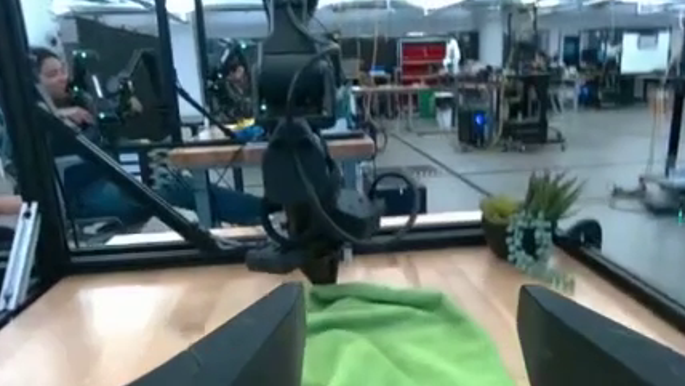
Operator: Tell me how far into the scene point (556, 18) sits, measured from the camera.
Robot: 466cm, roughly.
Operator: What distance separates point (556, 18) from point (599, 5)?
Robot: Straight line: 40cm.
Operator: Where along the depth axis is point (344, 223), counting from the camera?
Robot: That's 55cm.
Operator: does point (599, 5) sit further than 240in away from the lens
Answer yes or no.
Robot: no
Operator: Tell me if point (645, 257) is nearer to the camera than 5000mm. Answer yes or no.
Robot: yes
